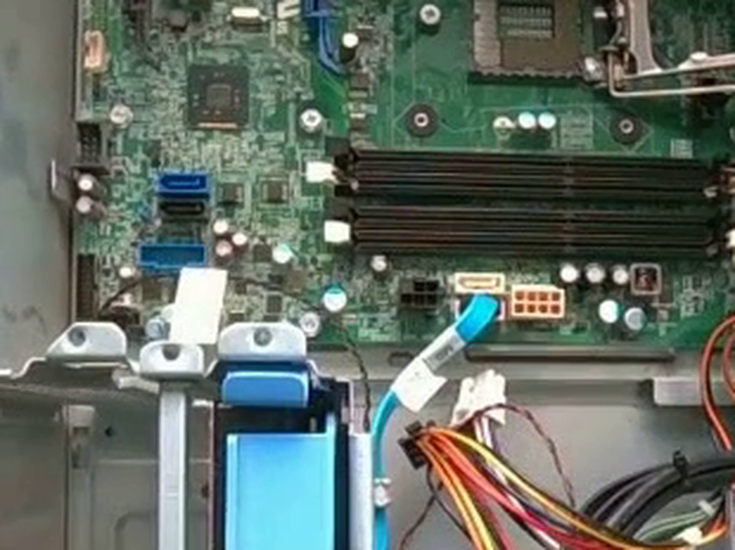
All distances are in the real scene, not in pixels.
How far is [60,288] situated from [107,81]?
0.08 metres

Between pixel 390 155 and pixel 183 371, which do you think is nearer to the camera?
pixel 183 371

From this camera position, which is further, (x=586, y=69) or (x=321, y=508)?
(x=586, y=69)

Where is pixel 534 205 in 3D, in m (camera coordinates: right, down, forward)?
(0.060, -0.024, 0.336)

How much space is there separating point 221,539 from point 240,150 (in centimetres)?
18.3

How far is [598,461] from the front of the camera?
33.5 centimetres

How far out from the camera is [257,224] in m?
0.34

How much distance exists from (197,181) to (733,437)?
210mm

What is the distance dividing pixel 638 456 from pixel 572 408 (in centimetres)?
3.1

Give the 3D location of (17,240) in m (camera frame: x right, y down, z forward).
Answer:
(-0.099, -0.009, 0.277)

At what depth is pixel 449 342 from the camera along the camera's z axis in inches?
11.01

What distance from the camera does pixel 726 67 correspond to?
33.7cm

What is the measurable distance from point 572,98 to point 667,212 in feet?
0.18

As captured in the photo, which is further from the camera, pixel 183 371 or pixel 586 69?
pixel 586 69

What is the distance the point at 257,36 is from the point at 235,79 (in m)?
0.02

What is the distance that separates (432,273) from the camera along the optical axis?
0.33 meters

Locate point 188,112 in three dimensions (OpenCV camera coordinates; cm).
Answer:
(-6.2, -5.6, 34.1)

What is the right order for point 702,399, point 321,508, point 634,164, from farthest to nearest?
point 634,164
point 702,399
point 321,508

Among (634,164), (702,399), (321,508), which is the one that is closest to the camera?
(321,508)

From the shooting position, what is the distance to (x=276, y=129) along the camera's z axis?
0.34 m

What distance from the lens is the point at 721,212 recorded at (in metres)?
0.33

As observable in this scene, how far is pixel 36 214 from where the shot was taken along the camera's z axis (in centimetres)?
29.6

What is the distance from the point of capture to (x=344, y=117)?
1.126ft
